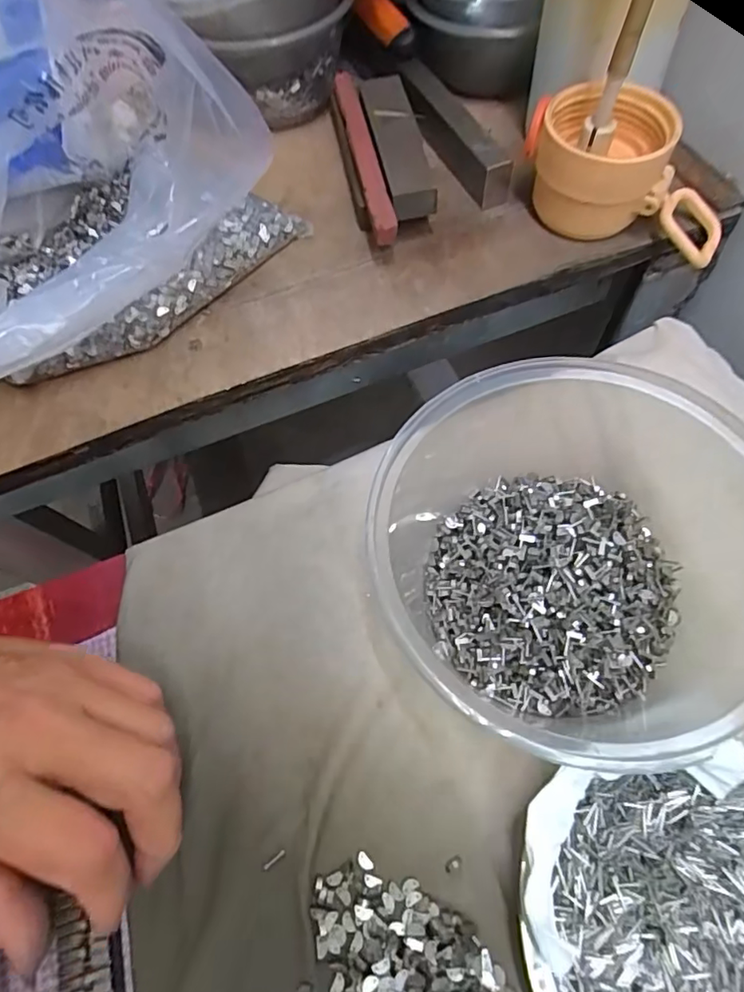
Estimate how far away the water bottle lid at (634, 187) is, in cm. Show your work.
Opposite edges: (534, 211), (713, 211)
Real span ≈ 9.2 cm
Span in the image = 713 - 534 = 179 px
Focal length ≈ 560 px
Depth = focal length · real span / span in the image = 560 · 9.2 / 179 = 28.8 cm
